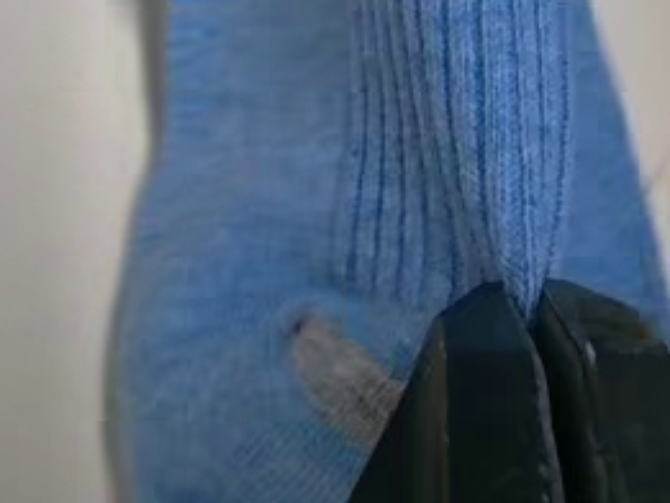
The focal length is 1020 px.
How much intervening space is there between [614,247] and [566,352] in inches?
3.39

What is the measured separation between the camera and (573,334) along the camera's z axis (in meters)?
0.078

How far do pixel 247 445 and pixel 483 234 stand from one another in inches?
1.61

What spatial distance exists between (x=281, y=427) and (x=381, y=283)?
2.1 centimetres

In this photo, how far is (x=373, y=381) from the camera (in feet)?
0.347

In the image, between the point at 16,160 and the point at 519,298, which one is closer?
the point at 519,298

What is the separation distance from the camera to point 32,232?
0.161m

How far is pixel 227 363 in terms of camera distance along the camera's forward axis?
0.402ft

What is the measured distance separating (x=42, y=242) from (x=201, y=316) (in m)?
0.044

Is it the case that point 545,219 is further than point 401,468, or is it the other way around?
point 545,219

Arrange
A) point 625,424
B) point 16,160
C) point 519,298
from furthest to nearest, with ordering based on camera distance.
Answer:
point 16,160, point 519,298, point 625,424

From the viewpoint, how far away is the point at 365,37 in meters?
0.111

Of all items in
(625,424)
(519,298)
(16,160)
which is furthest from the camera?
(16,160)

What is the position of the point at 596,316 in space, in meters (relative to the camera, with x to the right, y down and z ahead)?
(0.021, 0.005, 0.081)

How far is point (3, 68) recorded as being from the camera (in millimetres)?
170

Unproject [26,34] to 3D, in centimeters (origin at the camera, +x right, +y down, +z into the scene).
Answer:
(-5.0, -3.6, 17.2)

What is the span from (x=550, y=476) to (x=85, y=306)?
0.106 metres

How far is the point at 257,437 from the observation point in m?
0.117

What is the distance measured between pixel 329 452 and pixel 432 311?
0.020 metres

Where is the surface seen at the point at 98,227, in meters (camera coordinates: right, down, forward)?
(-0.036, -0.004, 0.162)

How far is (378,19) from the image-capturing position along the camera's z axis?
0.351 feet

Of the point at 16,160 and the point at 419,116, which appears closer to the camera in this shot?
the point at 419,116

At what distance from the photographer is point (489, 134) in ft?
0.310
